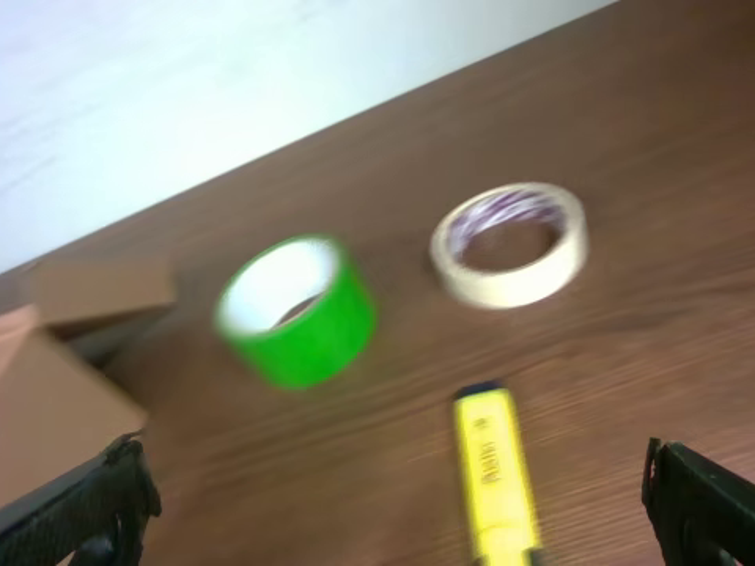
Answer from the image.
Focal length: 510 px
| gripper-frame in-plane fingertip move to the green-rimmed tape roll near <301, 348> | Left 60 mm, down 87 mm. |
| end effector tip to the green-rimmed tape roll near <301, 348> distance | 210 mm. |
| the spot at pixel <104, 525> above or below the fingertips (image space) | Below. |
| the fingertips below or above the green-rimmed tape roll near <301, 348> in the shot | Below. |
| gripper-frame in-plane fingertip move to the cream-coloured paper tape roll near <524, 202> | Right 81 mm, down 24 mm. |
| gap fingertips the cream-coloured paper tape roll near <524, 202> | 282 mm. |
